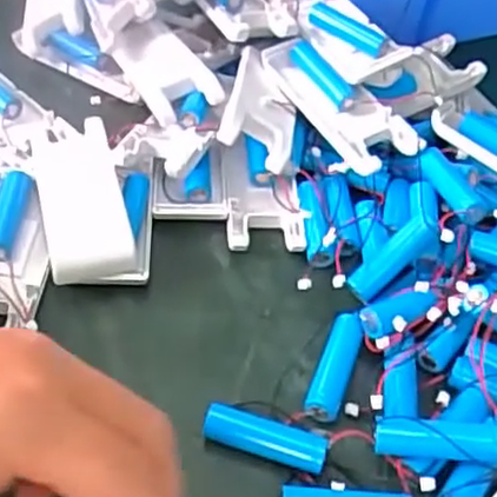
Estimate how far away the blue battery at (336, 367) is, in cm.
34.1
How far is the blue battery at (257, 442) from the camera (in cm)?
31.4
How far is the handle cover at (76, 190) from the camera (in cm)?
39.4
